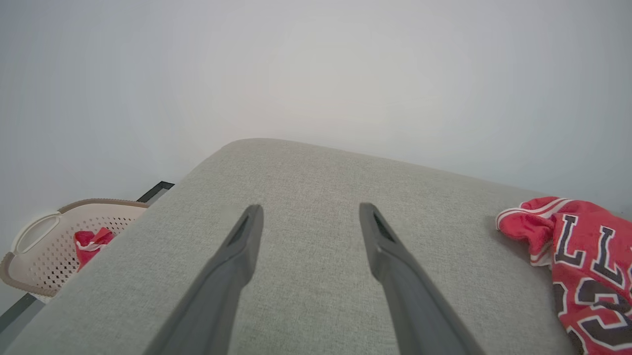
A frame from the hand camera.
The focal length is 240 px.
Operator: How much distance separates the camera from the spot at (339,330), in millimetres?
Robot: 201 millimetres
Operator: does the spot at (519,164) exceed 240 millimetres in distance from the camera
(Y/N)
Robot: Y
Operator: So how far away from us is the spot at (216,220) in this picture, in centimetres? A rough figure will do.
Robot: 29 centimetres
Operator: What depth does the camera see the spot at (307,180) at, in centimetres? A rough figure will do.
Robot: 37 centimetres
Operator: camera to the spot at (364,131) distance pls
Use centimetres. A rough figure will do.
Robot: 60 centimetres
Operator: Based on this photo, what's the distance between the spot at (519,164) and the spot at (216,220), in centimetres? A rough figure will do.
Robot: 68 centimetres
